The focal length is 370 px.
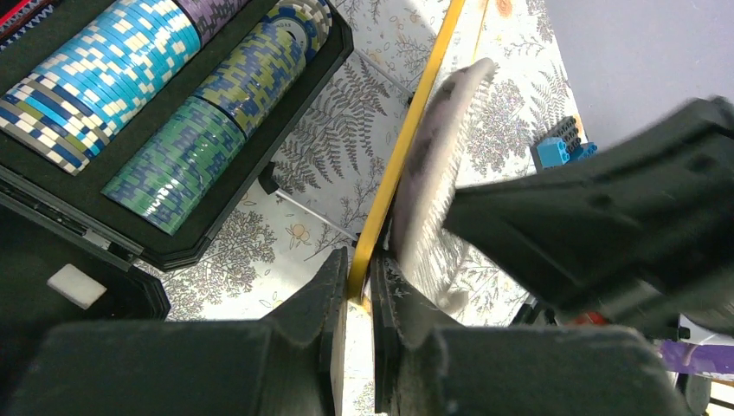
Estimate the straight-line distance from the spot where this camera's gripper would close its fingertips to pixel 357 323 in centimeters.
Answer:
20.2

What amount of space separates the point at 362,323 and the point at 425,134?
23.4 centimetres

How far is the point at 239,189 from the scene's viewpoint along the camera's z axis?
0.222 m

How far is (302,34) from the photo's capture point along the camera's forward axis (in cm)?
24.2

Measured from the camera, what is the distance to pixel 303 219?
0.996 feet

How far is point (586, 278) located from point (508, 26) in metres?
0.432

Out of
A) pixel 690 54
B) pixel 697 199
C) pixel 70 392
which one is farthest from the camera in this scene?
pixel 690 54

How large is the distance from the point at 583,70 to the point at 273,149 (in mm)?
614

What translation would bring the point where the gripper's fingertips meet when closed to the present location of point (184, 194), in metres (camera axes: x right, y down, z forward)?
(-0.094, -0.028, 0.044)

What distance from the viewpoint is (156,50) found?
183 millimetres

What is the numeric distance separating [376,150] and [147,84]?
0.669 ft

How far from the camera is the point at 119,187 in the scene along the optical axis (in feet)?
0.585

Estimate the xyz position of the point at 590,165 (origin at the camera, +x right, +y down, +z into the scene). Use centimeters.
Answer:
(10.0, -2.1, 16.6)

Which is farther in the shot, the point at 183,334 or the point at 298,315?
the point at 298,315

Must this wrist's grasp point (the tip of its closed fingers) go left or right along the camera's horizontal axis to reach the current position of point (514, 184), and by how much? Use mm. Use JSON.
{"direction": "right", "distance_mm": 74}

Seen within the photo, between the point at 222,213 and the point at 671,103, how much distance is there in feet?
2.315

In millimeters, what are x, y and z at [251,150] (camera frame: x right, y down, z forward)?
(-72, -38, 228)

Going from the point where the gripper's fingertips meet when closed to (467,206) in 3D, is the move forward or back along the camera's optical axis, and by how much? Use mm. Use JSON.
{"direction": "forward", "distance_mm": 39}

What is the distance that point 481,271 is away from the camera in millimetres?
441

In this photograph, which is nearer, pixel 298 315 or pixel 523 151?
pixel 298 315

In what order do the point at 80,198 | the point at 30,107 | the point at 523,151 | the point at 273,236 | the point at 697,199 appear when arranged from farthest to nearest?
the point at 523,151 → the point at 273,236 → the point at 80,198 → the point at 30,107 → the point at 697,199

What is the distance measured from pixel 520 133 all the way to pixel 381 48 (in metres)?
0.246

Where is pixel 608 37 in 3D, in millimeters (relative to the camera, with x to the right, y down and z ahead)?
(382, -277, 586)

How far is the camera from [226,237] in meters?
0.266

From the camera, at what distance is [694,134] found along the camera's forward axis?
0.140 metres

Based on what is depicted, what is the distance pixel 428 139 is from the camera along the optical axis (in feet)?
0.468

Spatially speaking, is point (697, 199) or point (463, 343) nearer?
point (463, 343)
